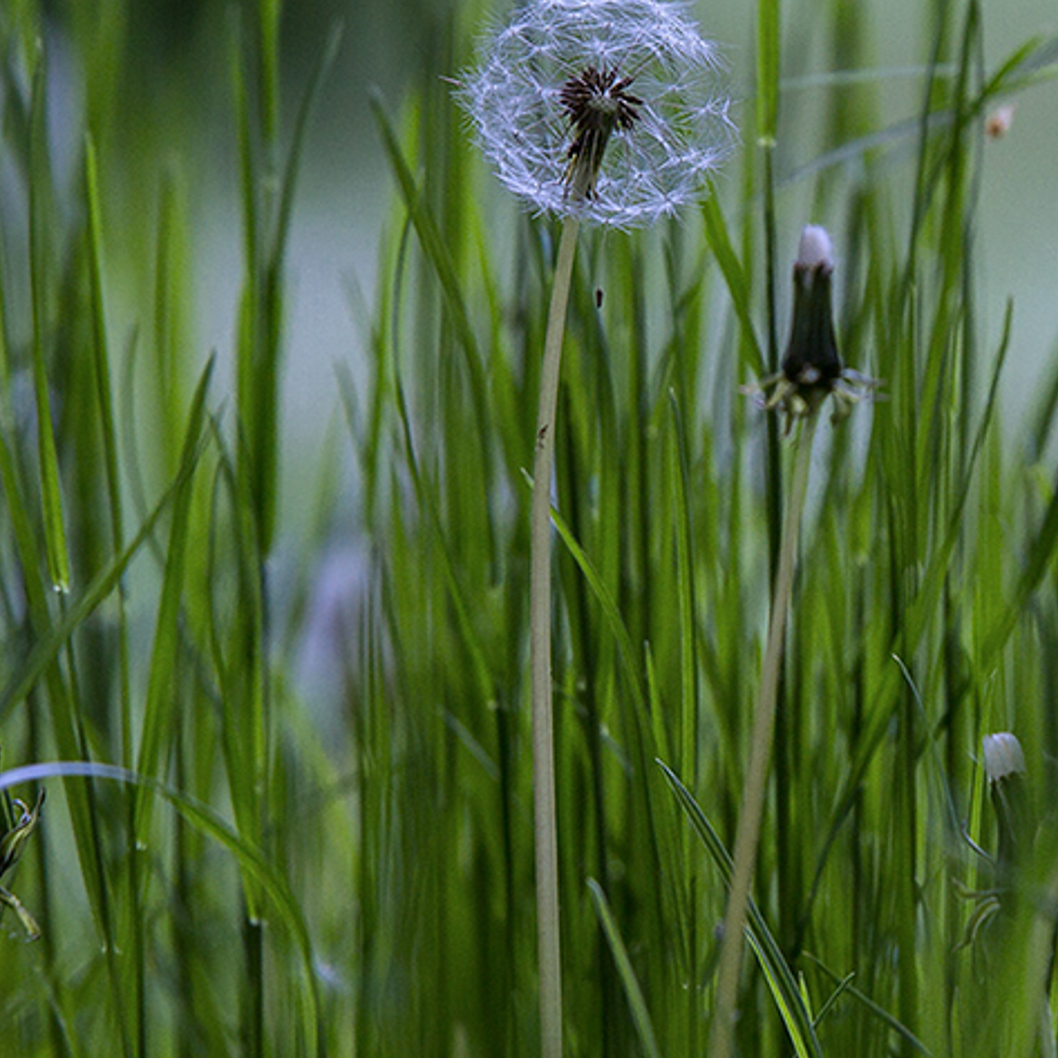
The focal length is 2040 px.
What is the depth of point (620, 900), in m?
0.361
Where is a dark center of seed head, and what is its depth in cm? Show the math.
Location: (596, 119)
Opposite edges: (578, 195), (607, 68)
Size in the image = √((607 - 578)² + (195 - 68)²) = 130 px
Physical size ≈ 2.0 cm
Depth = focal length × physical size / size in the image = 2040 × 2.0 / 130 = 31.4 cm
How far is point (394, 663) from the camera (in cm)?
36.6
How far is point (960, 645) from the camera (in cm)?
36.1
